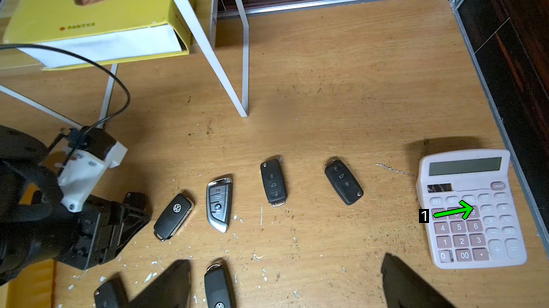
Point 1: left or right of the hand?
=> Right
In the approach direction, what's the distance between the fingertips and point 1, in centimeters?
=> 15.6 centimeters
